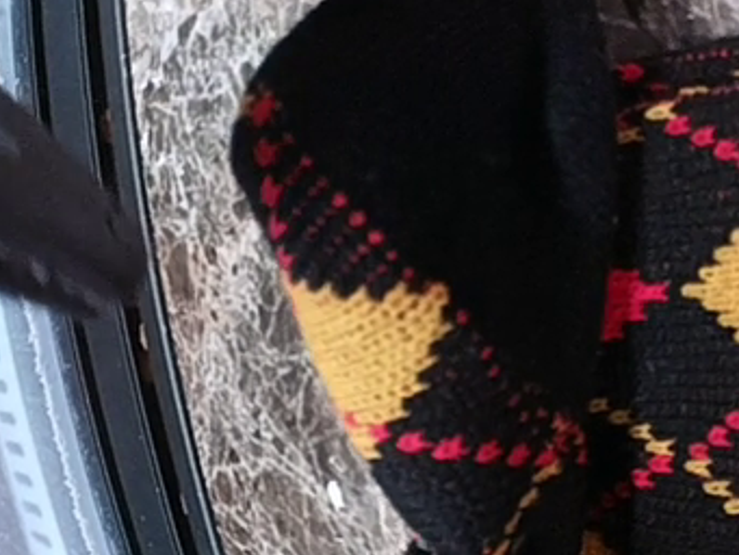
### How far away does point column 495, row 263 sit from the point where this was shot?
About 7.0 cm.

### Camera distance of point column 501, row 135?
About 7.0 cm.

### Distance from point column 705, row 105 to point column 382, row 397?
About 4.5 cm.

